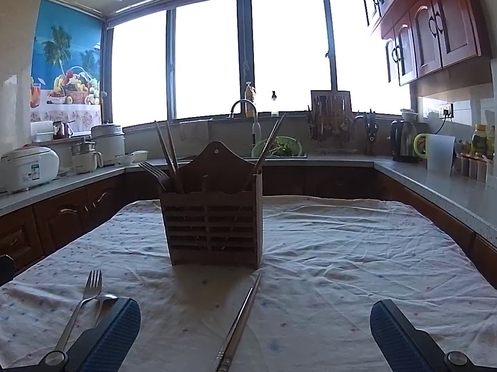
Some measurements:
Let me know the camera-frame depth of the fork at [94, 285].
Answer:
35.0 centimeters
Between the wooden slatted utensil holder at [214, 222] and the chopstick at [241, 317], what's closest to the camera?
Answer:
the chopstick
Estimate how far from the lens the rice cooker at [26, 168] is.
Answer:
101.8 centimeters
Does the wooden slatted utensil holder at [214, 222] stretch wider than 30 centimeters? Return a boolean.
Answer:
false
